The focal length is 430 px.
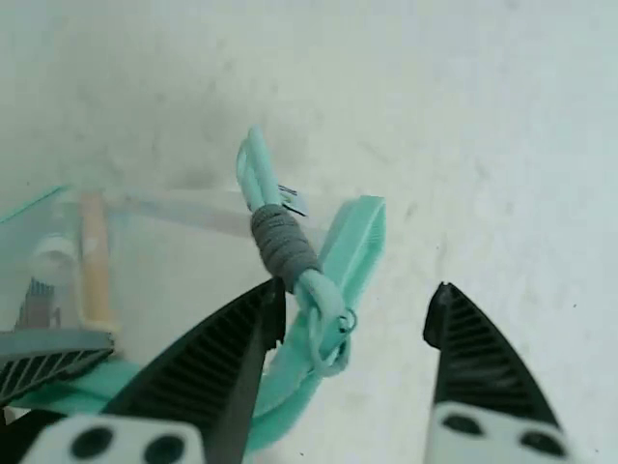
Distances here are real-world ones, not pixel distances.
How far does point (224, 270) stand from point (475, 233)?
0.175 metres

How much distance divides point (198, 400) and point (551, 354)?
296 mm

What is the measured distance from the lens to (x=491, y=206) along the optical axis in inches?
12.06

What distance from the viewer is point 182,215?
294 mm

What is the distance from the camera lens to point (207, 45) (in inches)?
11.78

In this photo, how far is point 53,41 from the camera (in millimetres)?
296

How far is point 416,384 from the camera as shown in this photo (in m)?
0.303

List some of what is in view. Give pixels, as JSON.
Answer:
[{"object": "pull cord", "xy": [282, 243]}]

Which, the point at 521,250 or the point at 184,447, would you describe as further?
the point at 521,250

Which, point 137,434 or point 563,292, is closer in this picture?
point 137,434

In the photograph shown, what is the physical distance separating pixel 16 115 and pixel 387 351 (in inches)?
11.80

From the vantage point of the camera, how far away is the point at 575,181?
309 millimetres

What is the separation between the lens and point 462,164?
306 millimetres

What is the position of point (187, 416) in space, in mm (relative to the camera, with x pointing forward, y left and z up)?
(81, 24, -34)

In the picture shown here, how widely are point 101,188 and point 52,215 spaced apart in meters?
0.035

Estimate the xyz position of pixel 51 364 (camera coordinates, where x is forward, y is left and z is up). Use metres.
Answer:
(0.145, 0.089, -0.044)

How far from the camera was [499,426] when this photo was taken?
3.05 inches
